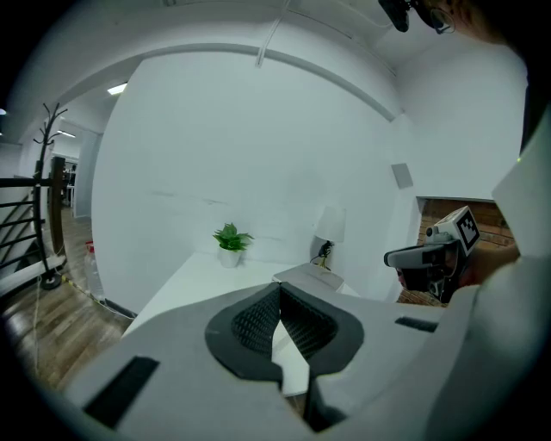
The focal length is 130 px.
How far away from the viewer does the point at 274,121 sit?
0.646 metres

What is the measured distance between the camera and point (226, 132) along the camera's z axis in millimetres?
605

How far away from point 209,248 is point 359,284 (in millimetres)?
1192

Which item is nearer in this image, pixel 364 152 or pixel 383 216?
pixel 364 152

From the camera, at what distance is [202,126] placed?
57.1 centimetres

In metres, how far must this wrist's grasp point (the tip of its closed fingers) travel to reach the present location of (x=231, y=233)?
0.521

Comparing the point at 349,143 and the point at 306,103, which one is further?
the point at 349,143

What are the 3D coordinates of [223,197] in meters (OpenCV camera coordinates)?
(-0.276, -0.113, 0.650)

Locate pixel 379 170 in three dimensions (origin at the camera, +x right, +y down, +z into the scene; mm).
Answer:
(827, -395, 848)

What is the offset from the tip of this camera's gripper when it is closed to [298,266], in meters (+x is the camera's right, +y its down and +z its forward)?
(0.091, 0.159, 0.448)

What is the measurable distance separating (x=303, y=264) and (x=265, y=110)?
86.9cm

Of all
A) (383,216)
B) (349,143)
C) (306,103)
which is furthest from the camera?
(383,216)

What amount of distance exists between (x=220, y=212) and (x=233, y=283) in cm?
36.7

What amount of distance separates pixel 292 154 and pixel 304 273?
621 mm

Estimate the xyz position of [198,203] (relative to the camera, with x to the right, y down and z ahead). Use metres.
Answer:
(-0.411, -0.082, 0.627)

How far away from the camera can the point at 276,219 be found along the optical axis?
2.371 ft

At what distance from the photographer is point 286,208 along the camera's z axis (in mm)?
726

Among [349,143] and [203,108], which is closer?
[203,108]

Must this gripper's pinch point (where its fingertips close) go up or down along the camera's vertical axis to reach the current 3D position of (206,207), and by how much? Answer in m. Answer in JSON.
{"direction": "up", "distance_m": 0.117}

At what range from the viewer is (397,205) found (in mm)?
922

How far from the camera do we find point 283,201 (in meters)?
0.717

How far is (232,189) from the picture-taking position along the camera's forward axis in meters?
0.654

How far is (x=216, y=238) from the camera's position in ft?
1.809

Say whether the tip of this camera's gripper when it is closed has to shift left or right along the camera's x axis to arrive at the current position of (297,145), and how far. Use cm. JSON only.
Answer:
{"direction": "right", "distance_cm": 11.6}

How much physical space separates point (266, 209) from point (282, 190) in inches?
5.47

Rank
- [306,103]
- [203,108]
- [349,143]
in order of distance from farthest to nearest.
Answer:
[349,143] > [306,103] > [203,108]

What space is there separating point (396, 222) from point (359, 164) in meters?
0.645
